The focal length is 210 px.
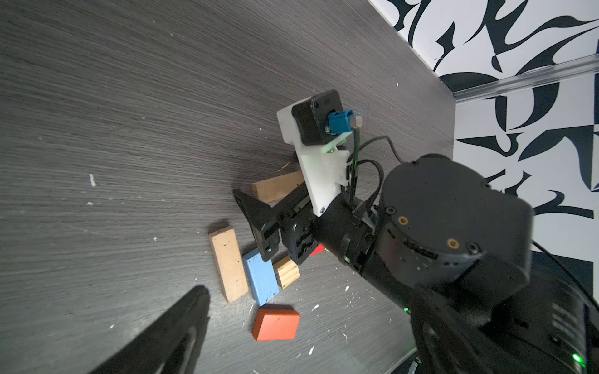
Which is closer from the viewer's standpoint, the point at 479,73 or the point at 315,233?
the point at 315,233

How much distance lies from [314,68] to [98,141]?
275 millimetres

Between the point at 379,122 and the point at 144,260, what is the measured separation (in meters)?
0.433

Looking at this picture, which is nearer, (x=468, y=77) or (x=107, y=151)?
(x=107, y=151)

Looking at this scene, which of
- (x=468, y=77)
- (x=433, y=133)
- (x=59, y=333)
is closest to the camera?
(x=59, y=333)

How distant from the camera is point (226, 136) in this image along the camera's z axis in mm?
241

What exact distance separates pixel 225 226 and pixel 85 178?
12.4 cm

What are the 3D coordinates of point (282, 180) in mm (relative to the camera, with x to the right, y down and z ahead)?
(-33, 3, 273)

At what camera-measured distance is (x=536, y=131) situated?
24.51 inches

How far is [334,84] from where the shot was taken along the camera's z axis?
355mm

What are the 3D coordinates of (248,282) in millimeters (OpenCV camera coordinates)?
(-73, 121, 260)

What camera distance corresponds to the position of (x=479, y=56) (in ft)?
1.931

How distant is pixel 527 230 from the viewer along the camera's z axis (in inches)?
4.14

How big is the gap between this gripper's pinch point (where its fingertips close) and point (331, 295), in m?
0.294

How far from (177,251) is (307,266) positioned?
180 millimetres

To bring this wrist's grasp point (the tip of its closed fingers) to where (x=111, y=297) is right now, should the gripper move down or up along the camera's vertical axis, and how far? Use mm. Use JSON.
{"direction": "down", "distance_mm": 46}

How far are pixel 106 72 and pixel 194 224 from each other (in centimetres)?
14.7

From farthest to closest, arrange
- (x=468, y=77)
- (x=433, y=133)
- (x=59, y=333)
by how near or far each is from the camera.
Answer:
1. (x=468, y=77)
2. (x=433, y=133)
3. (x=59, y=333)

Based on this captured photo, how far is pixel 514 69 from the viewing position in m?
0.621

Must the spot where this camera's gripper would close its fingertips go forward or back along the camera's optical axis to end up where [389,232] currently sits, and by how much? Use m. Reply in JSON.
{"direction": "forward", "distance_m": 0.023}

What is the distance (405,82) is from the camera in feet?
1.670

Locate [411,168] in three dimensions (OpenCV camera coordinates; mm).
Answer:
(66, -6, 133)

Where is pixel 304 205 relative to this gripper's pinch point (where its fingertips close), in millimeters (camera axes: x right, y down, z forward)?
(-2, -27, 100)

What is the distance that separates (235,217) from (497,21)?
0.692 metres

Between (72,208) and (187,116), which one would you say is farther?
(187,116)

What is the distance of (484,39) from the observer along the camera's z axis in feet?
1.757

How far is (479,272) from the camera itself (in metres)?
0.107
